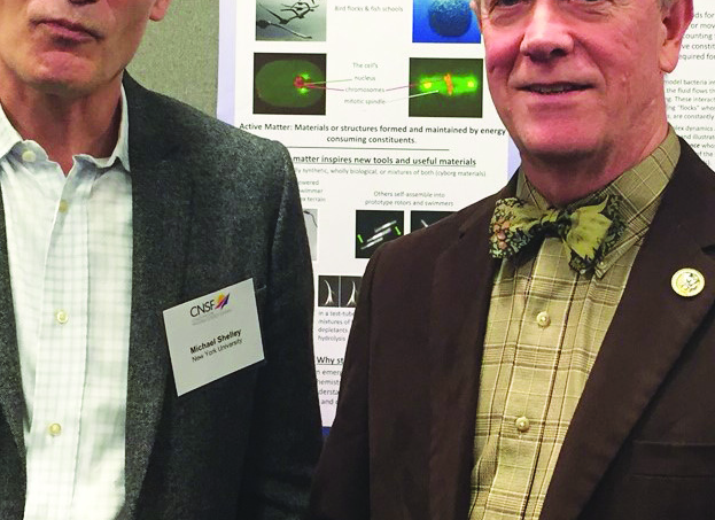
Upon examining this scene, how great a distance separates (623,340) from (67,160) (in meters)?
0.69

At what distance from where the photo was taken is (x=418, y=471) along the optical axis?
4.19ft

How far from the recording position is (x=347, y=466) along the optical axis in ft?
4.68

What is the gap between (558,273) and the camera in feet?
4.17

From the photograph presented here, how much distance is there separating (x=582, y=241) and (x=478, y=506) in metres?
0.30

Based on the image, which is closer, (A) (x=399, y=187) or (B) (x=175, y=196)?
(B) (x=175, y=196)

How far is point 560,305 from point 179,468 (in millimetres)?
473

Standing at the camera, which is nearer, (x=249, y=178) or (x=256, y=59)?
(x=249, y=178)

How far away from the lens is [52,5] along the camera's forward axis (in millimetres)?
1349

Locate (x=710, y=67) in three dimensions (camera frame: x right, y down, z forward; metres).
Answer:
(0.62, -0.34, 2.07)

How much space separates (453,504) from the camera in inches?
47.8

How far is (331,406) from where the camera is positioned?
2.22 meters

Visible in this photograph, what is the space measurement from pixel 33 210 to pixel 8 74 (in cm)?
16

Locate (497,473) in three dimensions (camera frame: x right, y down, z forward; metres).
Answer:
(0.15, 0.22, 1.22)

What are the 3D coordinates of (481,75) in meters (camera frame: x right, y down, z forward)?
(0.23, -0.34, 2.16)

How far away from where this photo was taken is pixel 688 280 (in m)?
1.17

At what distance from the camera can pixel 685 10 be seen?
1.32 metres

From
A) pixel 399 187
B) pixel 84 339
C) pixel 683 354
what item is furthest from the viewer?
pixel 399 187

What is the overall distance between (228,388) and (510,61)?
1.64 ft

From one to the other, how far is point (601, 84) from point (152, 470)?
654 mm

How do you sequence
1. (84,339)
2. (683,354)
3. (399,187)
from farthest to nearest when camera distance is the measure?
(399,187), (84,339), (683,354)

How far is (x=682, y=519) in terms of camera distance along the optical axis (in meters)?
1.10

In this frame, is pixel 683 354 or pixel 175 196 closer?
pixel 683 354
